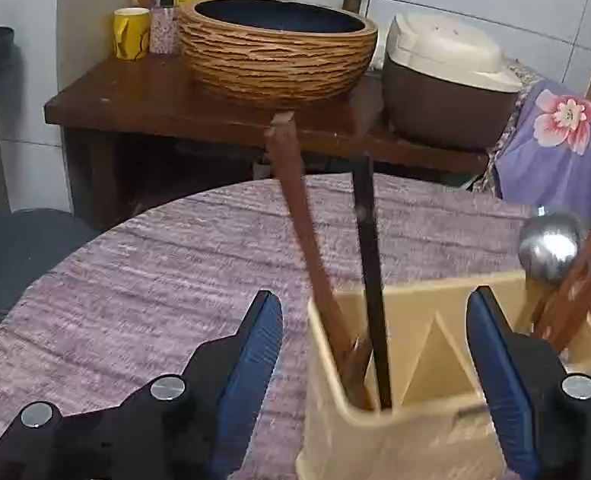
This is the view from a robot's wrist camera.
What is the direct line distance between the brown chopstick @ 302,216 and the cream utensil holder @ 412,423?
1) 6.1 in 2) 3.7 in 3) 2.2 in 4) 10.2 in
2
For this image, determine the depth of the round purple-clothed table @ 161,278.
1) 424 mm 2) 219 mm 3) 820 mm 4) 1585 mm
1
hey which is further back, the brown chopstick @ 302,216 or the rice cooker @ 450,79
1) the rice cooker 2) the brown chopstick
1
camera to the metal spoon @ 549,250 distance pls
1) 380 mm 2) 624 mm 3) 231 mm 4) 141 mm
3
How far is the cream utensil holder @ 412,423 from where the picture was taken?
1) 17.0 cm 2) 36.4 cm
1
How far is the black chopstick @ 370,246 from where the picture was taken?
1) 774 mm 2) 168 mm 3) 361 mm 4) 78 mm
2
